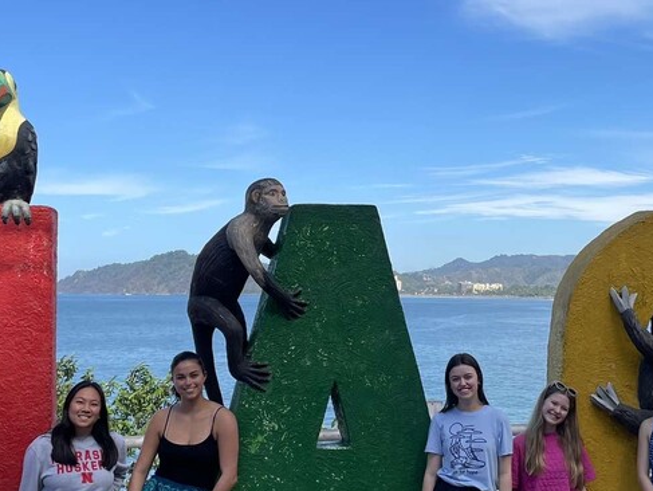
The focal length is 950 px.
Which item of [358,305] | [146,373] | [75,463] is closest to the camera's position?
[75,463]

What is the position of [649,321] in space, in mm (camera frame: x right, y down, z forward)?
(1902, 449, 5385)

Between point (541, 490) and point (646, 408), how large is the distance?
36.5 inches

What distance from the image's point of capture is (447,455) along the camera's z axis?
4827mm

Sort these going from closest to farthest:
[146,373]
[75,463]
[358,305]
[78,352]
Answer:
[75,463] → [358,305] → [146,373] → [78,352]

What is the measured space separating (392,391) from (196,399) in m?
1.08

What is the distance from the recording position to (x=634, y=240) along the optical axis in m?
5.41

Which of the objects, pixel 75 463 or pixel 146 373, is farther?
pixel 146 373

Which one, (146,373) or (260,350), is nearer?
(260,350)

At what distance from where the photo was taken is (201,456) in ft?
15.8

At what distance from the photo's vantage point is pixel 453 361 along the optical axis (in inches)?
188

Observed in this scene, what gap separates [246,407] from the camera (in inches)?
199

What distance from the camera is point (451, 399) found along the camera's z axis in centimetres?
487

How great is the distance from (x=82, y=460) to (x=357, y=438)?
1.46 metres

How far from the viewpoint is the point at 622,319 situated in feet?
17.3

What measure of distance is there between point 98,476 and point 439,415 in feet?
5.56

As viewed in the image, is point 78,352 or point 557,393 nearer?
point 557,393

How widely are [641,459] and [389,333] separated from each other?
1523 millimetres

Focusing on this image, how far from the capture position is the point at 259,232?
5103 millimetres

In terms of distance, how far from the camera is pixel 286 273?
5.15 m

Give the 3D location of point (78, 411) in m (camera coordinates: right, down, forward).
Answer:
(-1.10, 0.75, 4.44)

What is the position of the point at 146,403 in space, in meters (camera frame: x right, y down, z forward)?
(-1.93, 1.74, 10.69)

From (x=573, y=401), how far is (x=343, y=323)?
1.30 meters
